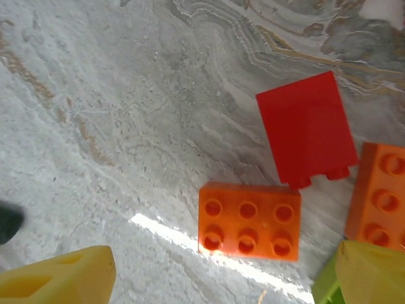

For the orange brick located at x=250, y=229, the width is 4.7 centimetres.
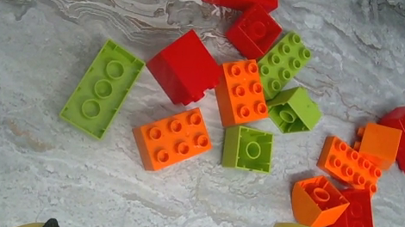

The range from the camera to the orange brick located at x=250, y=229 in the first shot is 13.0 centimetres.
